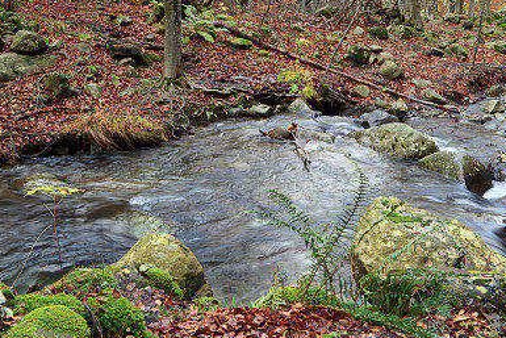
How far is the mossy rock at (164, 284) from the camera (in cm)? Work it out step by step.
Edges: (141, 271), (182, 292)
Physical size ≈ 40.6 cm
Apparent size = sqrt((182 - 141)^2 + (292 - 271)^2) = 46 px
Focal length ≈ 520 px
Depth = focal length * physical size / apparent size = 520 * 40.6 / 46 = 459.0 cm
